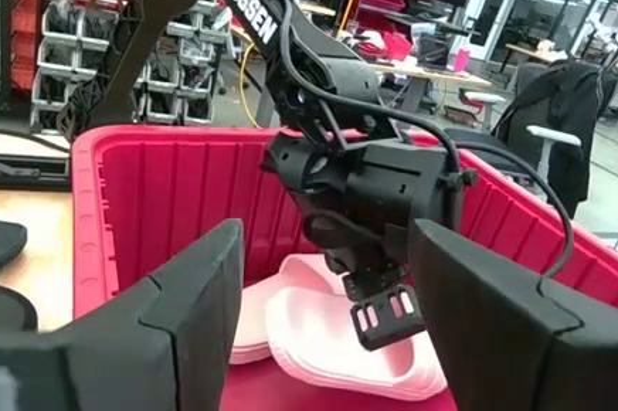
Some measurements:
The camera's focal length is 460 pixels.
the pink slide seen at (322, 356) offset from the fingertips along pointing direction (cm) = 21.7
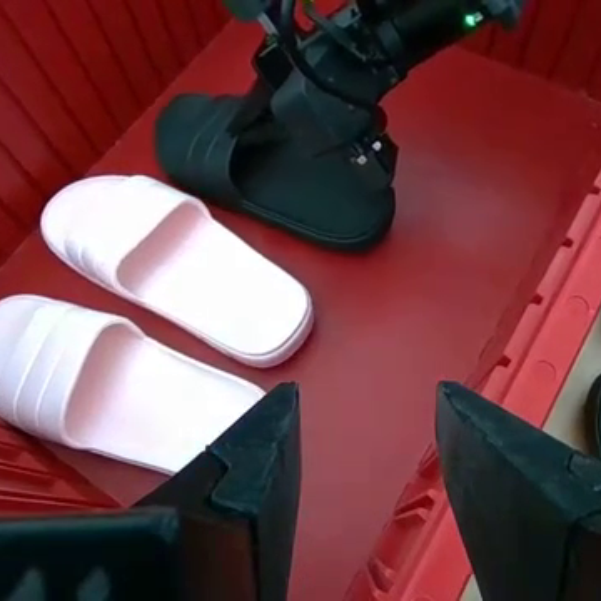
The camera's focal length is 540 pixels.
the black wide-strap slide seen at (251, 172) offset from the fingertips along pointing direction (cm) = 37.2
